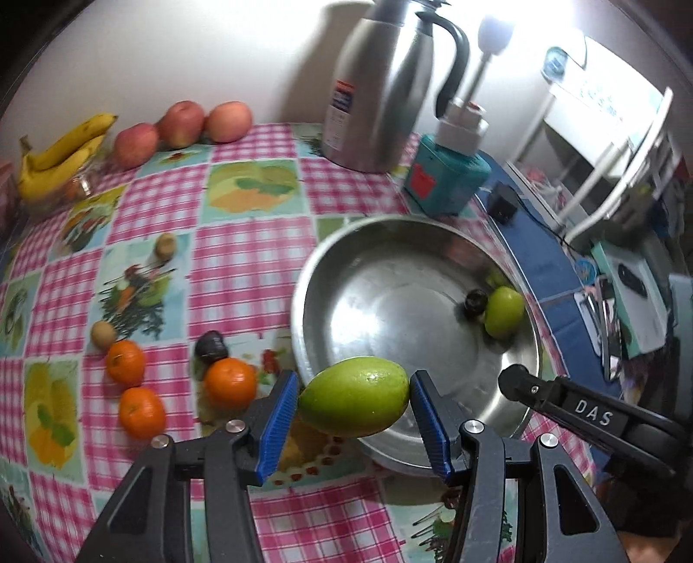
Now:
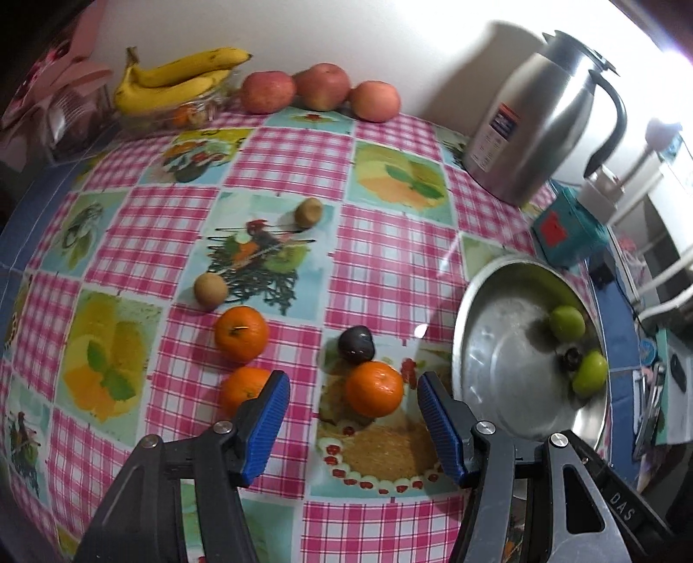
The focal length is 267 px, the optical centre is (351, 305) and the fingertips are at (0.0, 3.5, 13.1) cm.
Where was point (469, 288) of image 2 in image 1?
[306, 266]
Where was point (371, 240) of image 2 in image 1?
[223, 252]
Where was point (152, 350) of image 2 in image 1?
[77, 397]
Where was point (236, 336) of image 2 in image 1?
[117, 365]
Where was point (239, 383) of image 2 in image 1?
[125, 406]
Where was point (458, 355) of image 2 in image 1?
[299, 333]
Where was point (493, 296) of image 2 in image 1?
[351, 265]
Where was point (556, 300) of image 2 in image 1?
[438, 249]
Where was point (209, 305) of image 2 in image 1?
[105, 348]
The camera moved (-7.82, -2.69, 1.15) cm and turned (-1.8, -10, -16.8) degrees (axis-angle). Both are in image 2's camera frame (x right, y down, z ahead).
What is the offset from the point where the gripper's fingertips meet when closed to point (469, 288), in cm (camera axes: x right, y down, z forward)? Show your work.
In image 1: (306, 266)
Lens distortion: too large to triangulate
Depth by eye ≈ 18.9 cm
Right of the camera ≈ 9.0 cm
Down from the camera ≈ -1.3 cm
From the fingertips = (right, down, depth) − fingertips = (9.0, -1.3, 18.9) − (0.0, 3.5, 13.1) = (9.0, -4.8, 5.8) cm
Would the fingertips close on that exact spot? no
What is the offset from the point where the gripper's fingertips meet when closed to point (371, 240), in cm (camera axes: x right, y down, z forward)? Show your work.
In image 1: (223, 252)
Lens distortion: too large to triangulate
Depth by eye ≈ 22.8 cm
Right of the camera ≈ 1.8 cm
Down from the camera ≈ -5.7 cm
From the fingertips = (right, down, depth) − fingertips = (1.8, -5.7, 22.8) − (0.0, 3.5, 13.1) = (1.8, -9.2, 9.7) cm
Would the fingertips close on that exact spot? no
